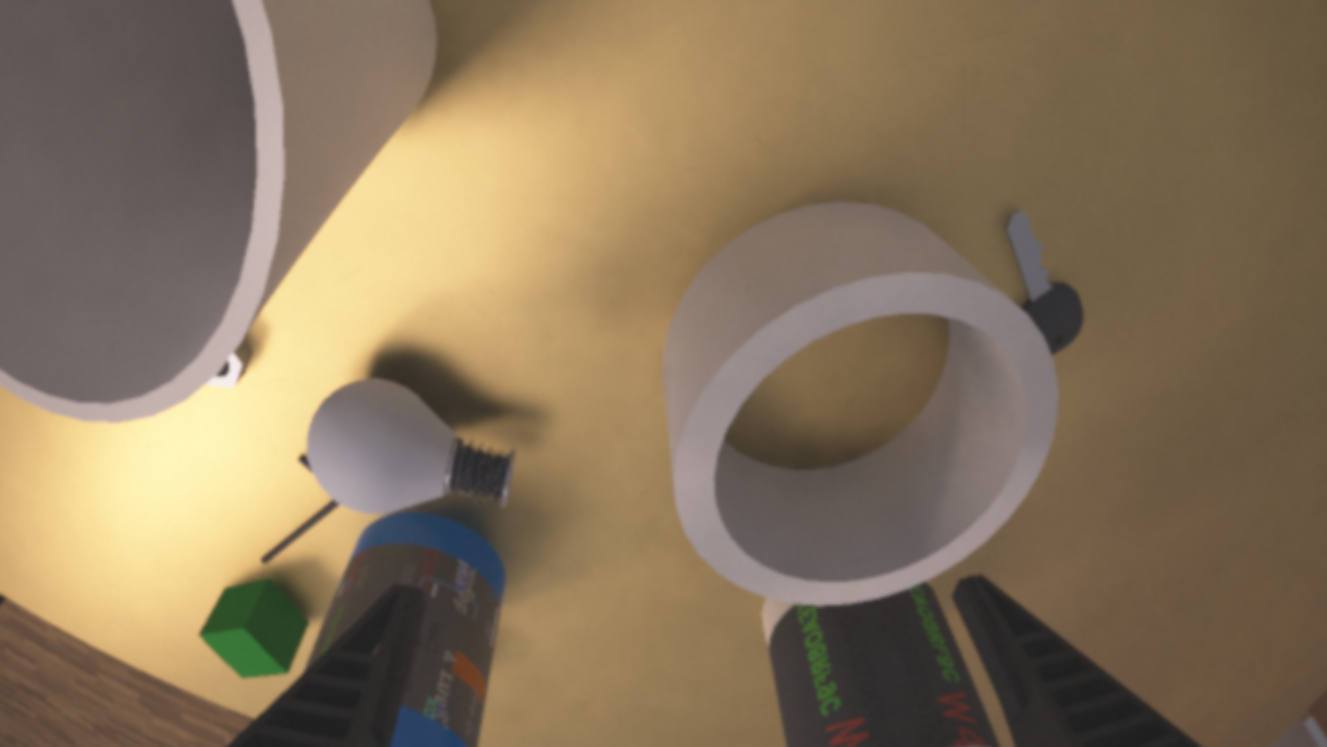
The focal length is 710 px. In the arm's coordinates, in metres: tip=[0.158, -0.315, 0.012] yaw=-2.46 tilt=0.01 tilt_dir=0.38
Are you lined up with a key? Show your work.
Key: pixel (1043, 298)
Where the gripper would land: (689, 498)
Offset right in the picture: about 0.108 m
Offset up in the picture: about 0.031 m
Picture right, in the arm's axes = (cos(yaw), sin(yaw)) = (cos(-2.46), sin(-2.46)) = (-0.777, -0.630)
Picture up, in the arm's axes = (-sin(yaw), cos(yaw)) = (0.630, -0.777)
Move = offset right * picture right + offset up * picture up = 0.108 * (-0.777, -0.630) + 0.031 * (0.630, -0.777) = (-0.064, -0.092) m
Target = tip + move = (0.158, -0.315) + (-0.064, -0.092) = (0.094, -0.407) m
Distance to move = sqrt((-0.064)^2 + (-0.092)^2) = 0.112 m
Lined up (within 0.02 m)? 0.112 >= 0.02, so no
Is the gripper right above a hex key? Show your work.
Hex key: pixel (304, 526)
Where the gripper would land: (689, 498)
Offset right in the picture: about -0.121 m
Offset up in the picture: about -0.062 m
Picture right, in the arm's axes = (cos(yaw), sin(yaw)) = (cos(-2.46), sin(-2.46)) = (-0.777, -0.630)
Picture up, in the arm's axes = (-sin(yaw), cos(yaw)) = (0.630, -0.777)
Move = offset right * picture right + offset up * picture up = -0.121 * (-0.777, -0.630) + (-0.062) * (0.630, -0.777) = (0.055, 0.124) m
Target = tip + move = (0.158, -0.315) + (0.055, 0.124) = (0.213, -0.191) m
Distance to move = sqrt(0.055^2 + 0.124^2) = 0.136 m
Lined up (within 0.02 m)? 0.136 >= 0.02, so no
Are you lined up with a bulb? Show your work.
Bulb: pixel (395, 450)
Where the gripper would land: (689, 498)
Offset right in the picture: about -0.071 m
Offset up in the picture: about -0.003 m
Picture right, in the arm's axes = (cos(yaw), sin(yaw)) = (cos(-2.46), sin(-2.46)) = (-0.777, -0.630)
Picture up, in the arm's axes = (-sin(yaw), cos(yaw)) = (0.630, -0.777)
Move = offset right * picture right + offset up * picture up = -0.071 * (-0.777, -0.630) + (-0.003) * (0.630, -0.777) = (0.053, 0.047) m
Target = tip + move = (0.158, -0.315) + (0.053, 0.047) = (0.211, -0.268) m
Distance to move = sqrt(0.053^2 + 0.047^2) = 0.071 m
Lined up (within 0.02 m)? 0.071 >= 0.02, so no
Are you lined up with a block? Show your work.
Block: pixel (255, 629)
Where the gripper would land: (689, 498)
Offset right in the picture: about -0.143 m
Offset up in the picture: about -0.100 m
Picture right, in the arm's axes = (cos(yaw), sin(yaw)) = (cos(-2.46), sin(-2.46)) = (-0.777, -0.630)
Picture up, in the arm's axes = (-sin(yaw), cos(yaw)) = (0.630, -0.777)
Move = offset right * picture right + offset up * picture up = -0.143 * (-0.777, -0.630) + (-0.100) * (0.630, -0.777) = (0.048, 0.168) m
Target = tip + move = (0.158, -0.315) + (0.048, 0.168) = (0.206, -0.147) m
Distance to move = sqrt(0.048^2 + 0.168^2) = 0.175 m
Lined up (within 0.02 m)? 0.175 >= 0.02, so no
